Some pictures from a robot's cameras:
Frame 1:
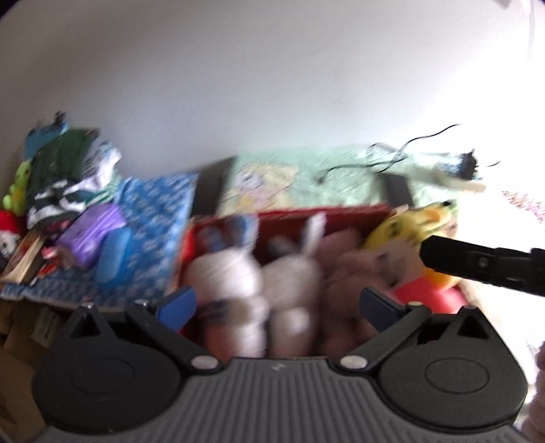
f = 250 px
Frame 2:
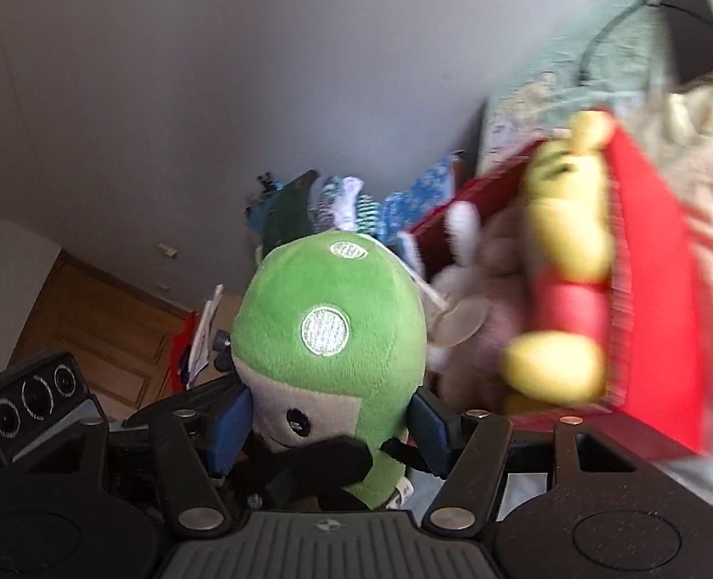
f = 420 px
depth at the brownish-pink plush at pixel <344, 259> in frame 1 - 0.262 m
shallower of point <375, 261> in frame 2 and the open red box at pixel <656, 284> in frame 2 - Point <375, 261> in frame 2
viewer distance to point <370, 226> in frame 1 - 0.307 m
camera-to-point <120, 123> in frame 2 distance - 1.179 m
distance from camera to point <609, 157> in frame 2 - 0.207 m
